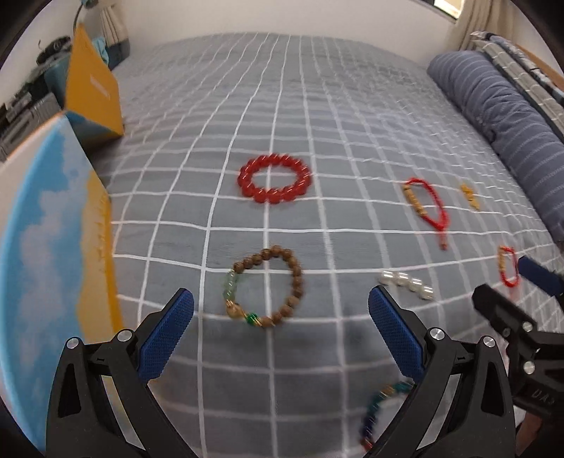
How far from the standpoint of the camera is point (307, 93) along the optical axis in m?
0.37

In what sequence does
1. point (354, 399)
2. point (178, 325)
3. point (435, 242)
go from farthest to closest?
point (435, 242), point (354, 399), point (178, 325)

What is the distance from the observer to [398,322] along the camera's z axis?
0.248 ft

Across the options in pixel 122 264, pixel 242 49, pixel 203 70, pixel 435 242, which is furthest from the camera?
pixel 242 49

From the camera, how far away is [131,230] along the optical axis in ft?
0.55

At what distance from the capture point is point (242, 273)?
0.16m

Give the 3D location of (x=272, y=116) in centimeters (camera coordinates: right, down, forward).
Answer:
(-1.2, -17.7, 30.0)

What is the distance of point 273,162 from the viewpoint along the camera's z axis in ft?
0.75

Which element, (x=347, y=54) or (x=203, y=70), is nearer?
(x=203, y=70)

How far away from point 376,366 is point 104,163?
39.5 centimetres

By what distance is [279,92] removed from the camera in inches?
14.43

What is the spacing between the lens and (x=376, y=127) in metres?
0.31

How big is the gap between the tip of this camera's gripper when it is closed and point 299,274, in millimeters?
29

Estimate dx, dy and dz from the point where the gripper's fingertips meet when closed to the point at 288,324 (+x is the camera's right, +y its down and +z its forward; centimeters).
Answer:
(0.6, 2.9, 0.9)

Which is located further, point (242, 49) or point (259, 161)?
point (242, 49)

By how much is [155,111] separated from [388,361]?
505 mm

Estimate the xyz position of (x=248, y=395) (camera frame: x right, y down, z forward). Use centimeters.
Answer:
(-2.1, 10.8, 11.2)

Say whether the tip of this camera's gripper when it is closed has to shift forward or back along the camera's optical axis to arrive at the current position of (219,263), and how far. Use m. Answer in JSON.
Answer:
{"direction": "forward", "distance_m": 0.030}

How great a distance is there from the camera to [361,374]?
120 millimetres

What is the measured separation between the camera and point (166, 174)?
0.21m

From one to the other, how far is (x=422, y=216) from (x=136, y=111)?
1.768 feet

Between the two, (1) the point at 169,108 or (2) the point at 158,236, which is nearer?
(2) the point at 158,236

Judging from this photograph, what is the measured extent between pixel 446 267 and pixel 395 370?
0.369ft

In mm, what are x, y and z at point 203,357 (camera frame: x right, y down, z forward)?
(-52, 86, 123)

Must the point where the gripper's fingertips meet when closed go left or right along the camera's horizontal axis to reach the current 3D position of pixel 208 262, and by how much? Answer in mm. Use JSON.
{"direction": "left", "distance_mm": 55}

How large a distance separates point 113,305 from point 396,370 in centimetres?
22.2

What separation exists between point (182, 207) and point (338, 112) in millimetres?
301
